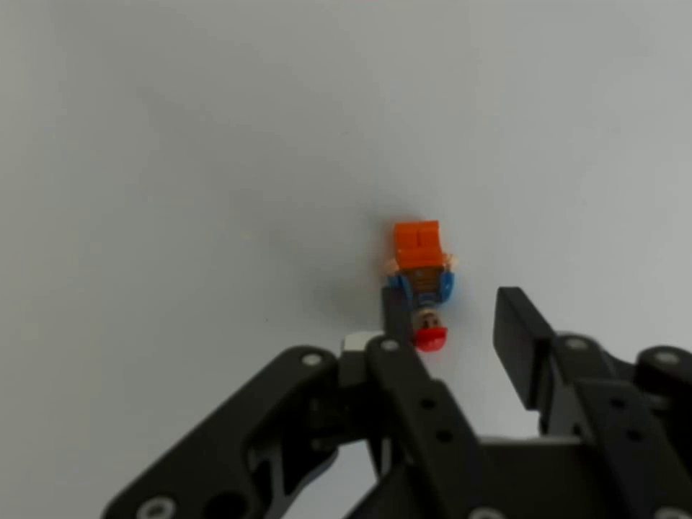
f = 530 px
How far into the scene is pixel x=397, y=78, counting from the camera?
203 mm
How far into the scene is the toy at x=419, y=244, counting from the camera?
182 mm
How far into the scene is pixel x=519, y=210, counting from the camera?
195 mm
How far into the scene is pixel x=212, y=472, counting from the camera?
86 mm
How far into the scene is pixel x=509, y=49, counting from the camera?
209 mm
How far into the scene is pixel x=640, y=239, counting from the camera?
196 mm
